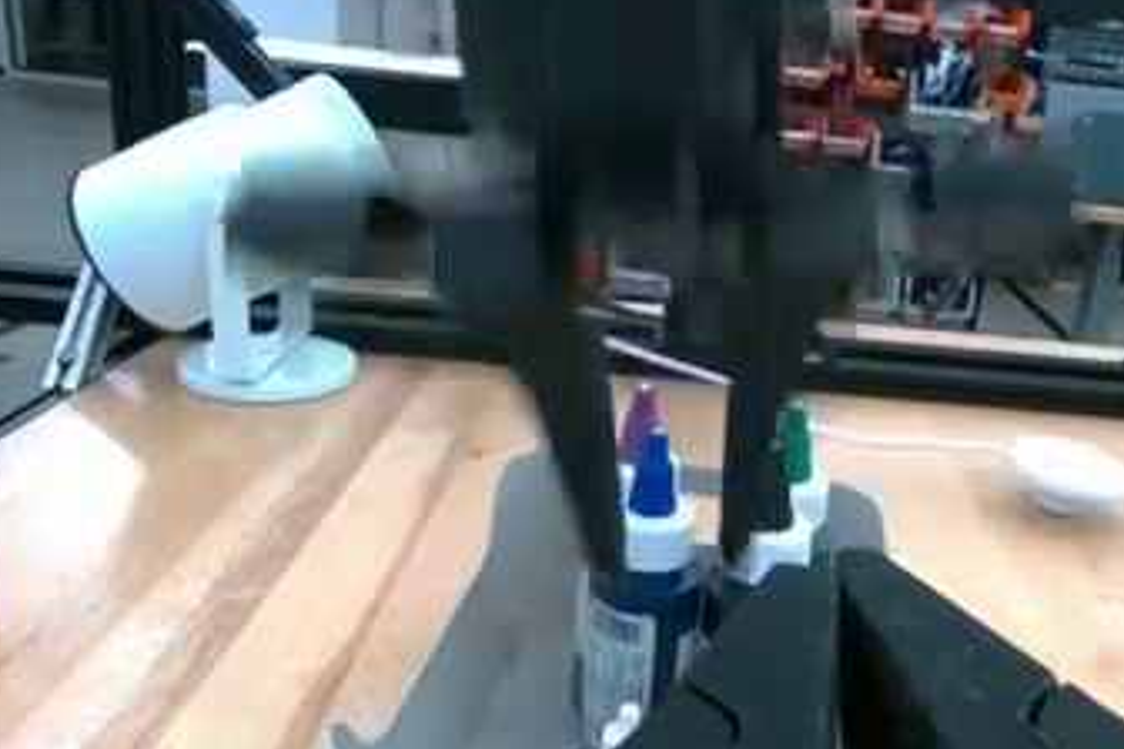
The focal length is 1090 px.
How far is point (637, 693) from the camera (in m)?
0.33
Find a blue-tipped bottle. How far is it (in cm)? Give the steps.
Location: (637, 630)
Opposite edges: (632, 703), (651, 433)
Size in the image = √((651 − 632)² + (703 − 433)²) = 271 px
Real size ≈ 8.3 cm
Depth = focal length × real size / size in the image = 1090 × 8.3 / 271 = 33.4 cm
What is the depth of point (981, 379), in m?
0.76
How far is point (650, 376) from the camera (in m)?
0.73
